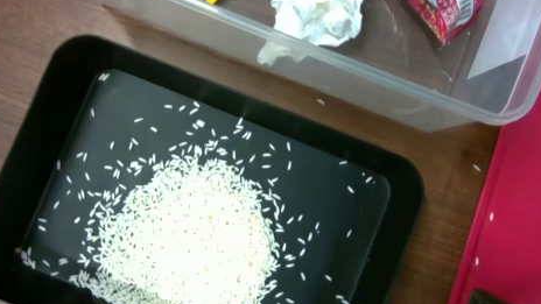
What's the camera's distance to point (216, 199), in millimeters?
Approx. 285mm.
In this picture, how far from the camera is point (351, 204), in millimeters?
Approx. 286mm.
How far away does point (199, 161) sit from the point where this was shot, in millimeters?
Approx. 288mm.
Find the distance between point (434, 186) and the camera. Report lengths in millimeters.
Approx. 289mm.
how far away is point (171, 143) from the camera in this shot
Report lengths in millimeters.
Approx. 290mm.
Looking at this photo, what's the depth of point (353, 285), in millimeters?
Approx. 279mm.
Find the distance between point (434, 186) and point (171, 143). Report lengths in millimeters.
Approx. 205mm.
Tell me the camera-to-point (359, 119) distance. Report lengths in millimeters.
Approx. 296mm.
